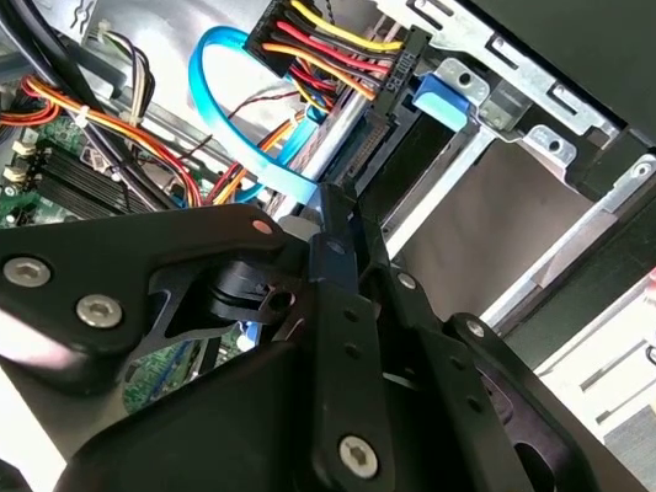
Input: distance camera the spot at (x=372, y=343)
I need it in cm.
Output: Roughly 8.8 cm
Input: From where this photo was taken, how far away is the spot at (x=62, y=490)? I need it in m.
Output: Roughly 0.052 m
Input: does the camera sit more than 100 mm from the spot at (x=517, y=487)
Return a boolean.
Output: False
